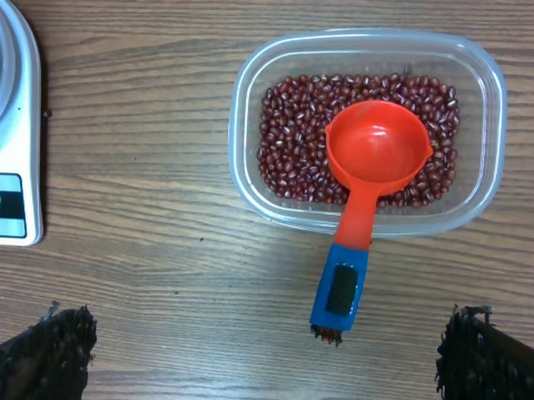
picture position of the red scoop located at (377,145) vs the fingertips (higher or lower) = higher
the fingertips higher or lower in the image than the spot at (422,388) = higher
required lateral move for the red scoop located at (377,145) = right
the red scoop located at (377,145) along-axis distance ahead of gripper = 17.2 centimetres
